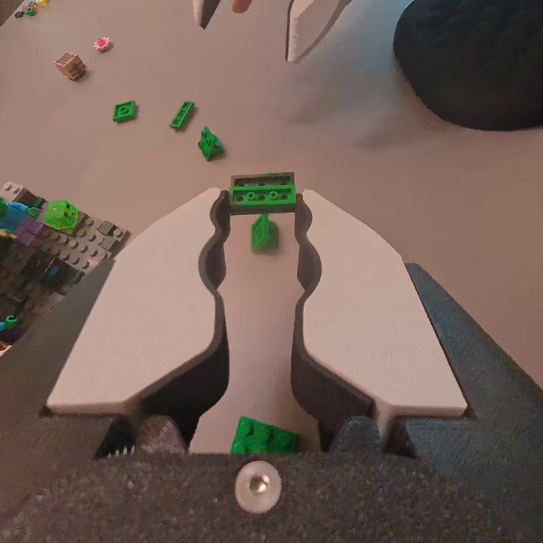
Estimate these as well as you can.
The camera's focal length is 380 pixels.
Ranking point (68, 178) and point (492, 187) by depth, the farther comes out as point (68, 178).
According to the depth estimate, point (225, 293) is 0.20 m from the camera.
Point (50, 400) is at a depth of 0.07 m.
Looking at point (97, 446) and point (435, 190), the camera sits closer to point (97, 446).
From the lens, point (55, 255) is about 0.23 m away.
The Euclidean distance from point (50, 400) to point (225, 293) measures 0.13 m.
